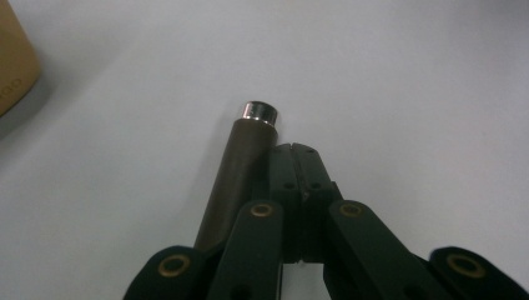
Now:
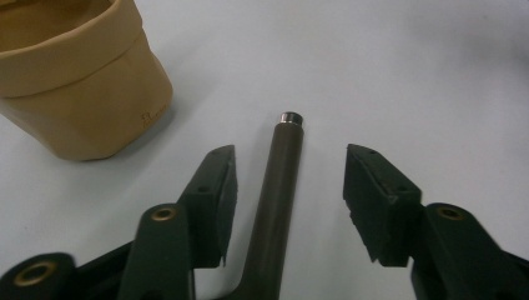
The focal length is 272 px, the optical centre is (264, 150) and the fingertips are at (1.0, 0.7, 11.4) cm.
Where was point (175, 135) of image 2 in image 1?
[50, 129]
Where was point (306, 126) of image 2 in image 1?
[281, 125]
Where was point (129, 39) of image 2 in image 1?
out of view
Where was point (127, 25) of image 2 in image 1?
out of view
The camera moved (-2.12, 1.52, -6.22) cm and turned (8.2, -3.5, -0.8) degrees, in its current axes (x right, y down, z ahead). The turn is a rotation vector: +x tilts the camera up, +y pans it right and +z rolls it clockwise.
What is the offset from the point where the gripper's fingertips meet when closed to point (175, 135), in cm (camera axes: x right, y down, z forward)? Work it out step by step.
In image 1: (50, 129)
Lens distortion: small
Without the rotation = (50, 129) rotated by (-8.2, 3.5, 0.8) degrees = (76, 165)
Disparity in x = 76 − 175 = -99 px
Pixels from centre = 76 − 264 = -188 px
Depth = (focal length × move right − pixels from centre × move ahead) / disparity = (272 × (-2.12) − (-188) × (-6.22)) / (-99) = (-576.64 − 1169.36) / (-99) = -1746 / (-99) = 17.6 cm
Right of the camera = (x − centre x) × depth / focal length = (175 − 264) × 17.6 / 272 = -5.8 cm
Down from the camera = (y − centre y) × depth / focal length = (135 − 150) × 17.6 / 272 = -1.0 cm
Offset = (right, down, depth) − fingertips = (-5.8, -1.0, 17.6) − (1.0, 0.7, 11.4) = (-6.8, -1.7, 6.2) cm
If I closed now, would that point be between the fingertips? no
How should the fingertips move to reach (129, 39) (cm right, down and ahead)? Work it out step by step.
In image 1: out of view, so can't triangulate
Depth ≈ 12.4 cm
Right of the camera ≈ -6.3 cm
Down from the camera ≈ -5.1 cm
Offset = (right, down, depth) − fingertips = (-6.3, -5.1, 12.4) − (1.0, 0.7, 11.4) = (-7.3, -5.8, 1.0) cm
If I closed now, would that point be between the fingertips? no
